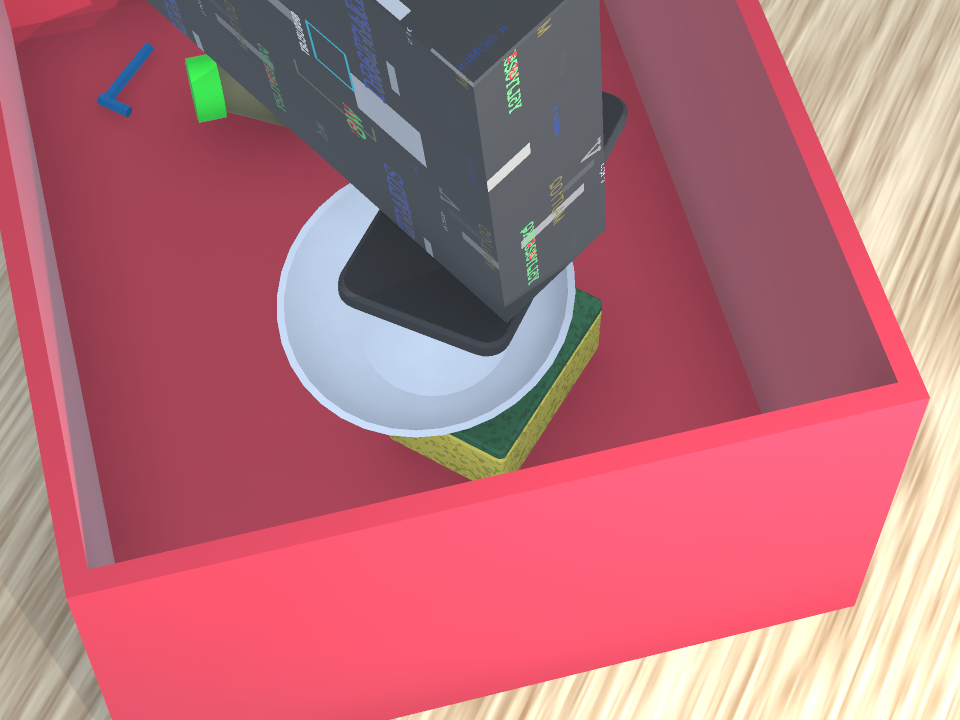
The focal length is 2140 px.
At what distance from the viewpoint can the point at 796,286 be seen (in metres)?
0.836

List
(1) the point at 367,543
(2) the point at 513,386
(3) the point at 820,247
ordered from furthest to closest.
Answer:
(2) the point at 513,386 > (3) the point at 820,247 > (1) the point at 367,543

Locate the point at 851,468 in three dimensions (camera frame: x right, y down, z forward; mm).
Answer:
(134, 39, 771)

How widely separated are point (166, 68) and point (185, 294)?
130 mm

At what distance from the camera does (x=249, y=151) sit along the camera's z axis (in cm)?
100.1

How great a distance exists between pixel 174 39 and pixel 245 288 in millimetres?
150

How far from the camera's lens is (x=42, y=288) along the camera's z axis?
0.807 m

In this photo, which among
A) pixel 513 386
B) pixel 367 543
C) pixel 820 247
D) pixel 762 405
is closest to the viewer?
pixel 367 543

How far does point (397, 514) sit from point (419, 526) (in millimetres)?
10

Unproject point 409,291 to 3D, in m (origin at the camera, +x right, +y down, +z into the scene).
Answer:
(-0.027, -0.027, 0.831)

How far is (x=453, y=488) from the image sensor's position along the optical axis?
2.363ft

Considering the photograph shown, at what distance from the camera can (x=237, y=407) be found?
3.048 feet

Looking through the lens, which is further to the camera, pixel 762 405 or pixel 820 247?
pixel 762 405

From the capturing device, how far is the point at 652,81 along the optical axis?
3.247ft

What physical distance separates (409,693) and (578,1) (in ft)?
0.993

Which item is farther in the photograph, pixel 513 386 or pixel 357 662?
pixel 513 386

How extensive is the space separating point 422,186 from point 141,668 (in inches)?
7.84

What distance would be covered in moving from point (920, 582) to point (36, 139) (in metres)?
0.451

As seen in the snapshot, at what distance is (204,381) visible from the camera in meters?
0.936

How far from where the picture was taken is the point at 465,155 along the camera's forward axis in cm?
71.0

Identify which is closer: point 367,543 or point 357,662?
point 367,543

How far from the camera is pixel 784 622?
88.0 cm

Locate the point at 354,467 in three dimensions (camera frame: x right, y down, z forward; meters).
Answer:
(-0.054, 0.046, 0.914)
